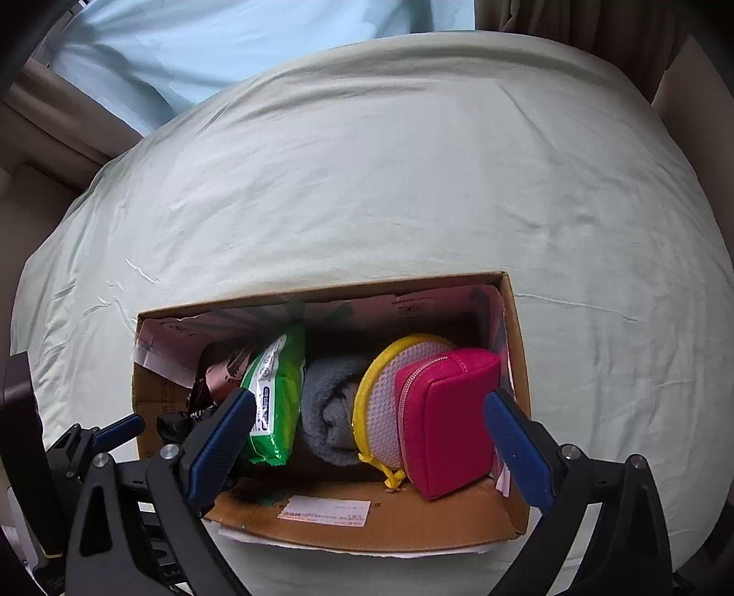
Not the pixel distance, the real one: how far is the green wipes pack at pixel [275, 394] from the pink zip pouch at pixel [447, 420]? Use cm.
10.3
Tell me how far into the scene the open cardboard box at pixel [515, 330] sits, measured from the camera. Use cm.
13.2
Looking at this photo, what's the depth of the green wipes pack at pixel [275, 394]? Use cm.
16.1
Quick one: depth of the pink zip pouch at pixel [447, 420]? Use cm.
14.7
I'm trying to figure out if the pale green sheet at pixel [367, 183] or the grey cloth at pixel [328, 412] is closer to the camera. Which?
grey cloth
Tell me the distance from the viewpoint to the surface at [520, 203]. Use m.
0.234
